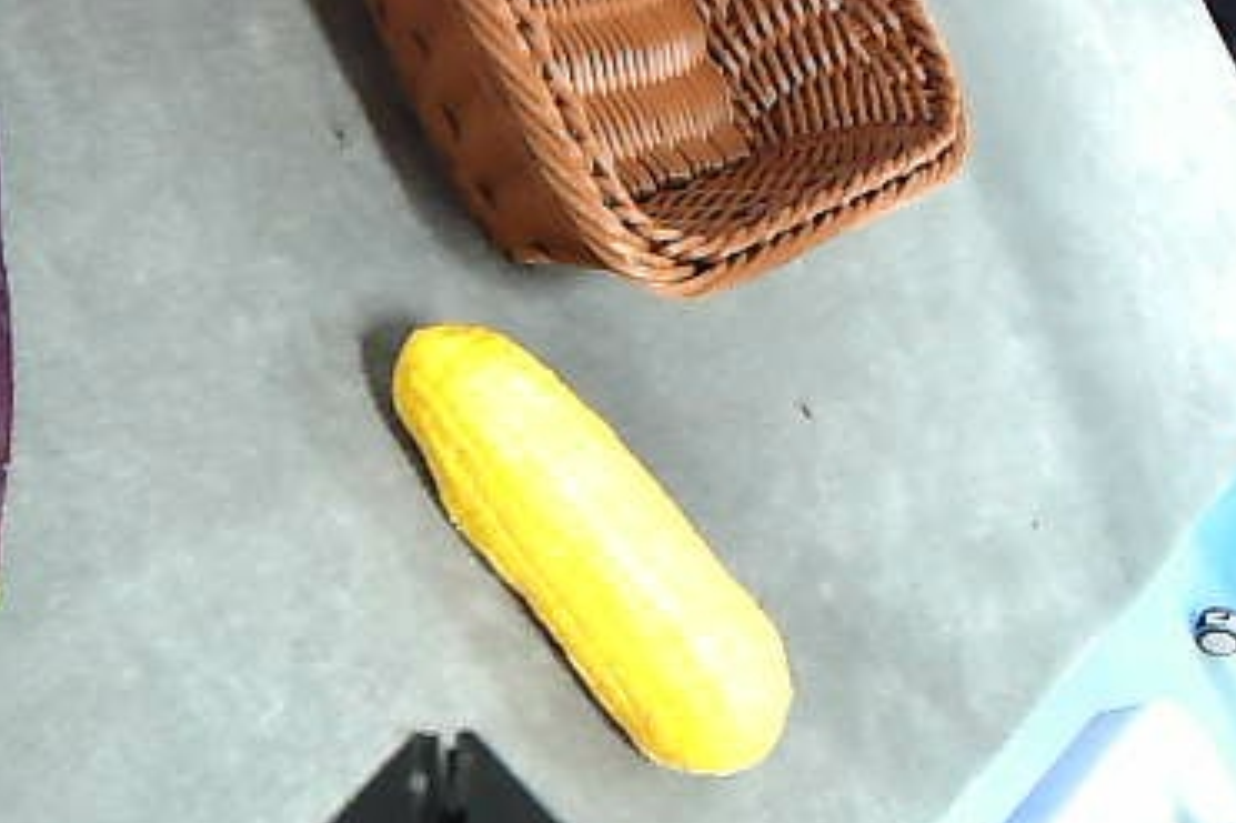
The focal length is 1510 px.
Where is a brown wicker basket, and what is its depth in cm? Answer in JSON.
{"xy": [651, 11], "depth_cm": 48.0}
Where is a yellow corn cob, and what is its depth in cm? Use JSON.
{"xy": [544, 491], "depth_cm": 34.9}
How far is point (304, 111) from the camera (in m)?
0.381
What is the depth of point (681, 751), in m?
0.366
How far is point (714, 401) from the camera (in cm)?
45.0
